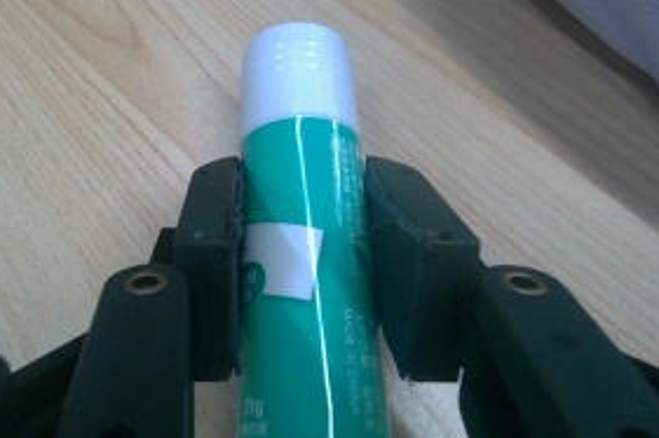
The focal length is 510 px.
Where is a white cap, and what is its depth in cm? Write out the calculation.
Pixel: (296, 59)
Edge pixels: (242, 80), (350, 76)
Size in the image = sqrt((350 - 242)^2 + (80 - 76)^2) = 108 px
True size ≈ 2.2 cm
Distance = focal length * true size / size in the image = 510 * 2.2 / 108 = 10.4 cm
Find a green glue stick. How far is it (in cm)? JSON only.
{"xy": [313, 408], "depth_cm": 6.9}
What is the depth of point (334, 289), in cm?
7.7
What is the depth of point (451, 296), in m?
0.07
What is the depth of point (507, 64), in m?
0.14
